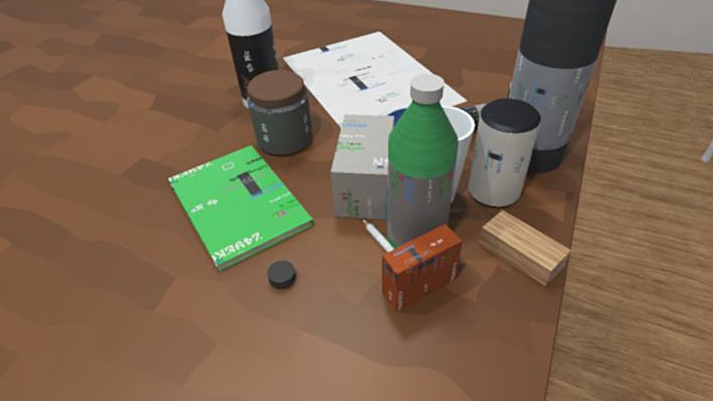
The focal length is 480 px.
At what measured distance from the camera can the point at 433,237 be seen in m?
0.490

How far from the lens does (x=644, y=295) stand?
5.202 feet

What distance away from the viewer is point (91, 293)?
53.6 centimetres

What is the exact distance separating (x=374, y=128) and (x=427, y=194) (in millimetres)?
163

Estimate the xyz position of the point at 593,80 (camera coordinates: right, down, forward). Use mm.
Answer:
(397, -201, 812)

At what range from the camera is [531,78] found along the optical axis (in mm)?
569

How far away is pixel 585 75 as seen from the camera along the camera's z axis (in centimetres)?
55.6

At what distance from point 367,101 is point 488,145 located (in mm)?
295

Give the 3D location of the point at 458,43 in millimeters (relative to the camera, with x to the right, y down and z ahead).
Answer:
(196, -302, 926)

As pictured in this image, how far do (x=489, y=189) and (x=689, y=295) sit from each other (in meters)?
1.389

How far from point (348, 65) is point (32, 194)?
1.794 ft

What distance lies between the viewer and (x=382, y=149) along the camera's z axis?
1.902 feet

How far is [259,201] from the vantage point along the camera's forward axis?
0.616 metres

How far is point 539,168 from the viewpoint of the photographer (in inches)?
25.40

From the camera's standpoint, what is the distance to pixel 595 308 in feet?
5.109

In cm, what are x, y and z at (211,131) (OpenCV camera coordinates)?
(-22.8, -10.9, 75.1)

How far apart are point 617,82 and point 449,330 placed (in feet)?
8.174
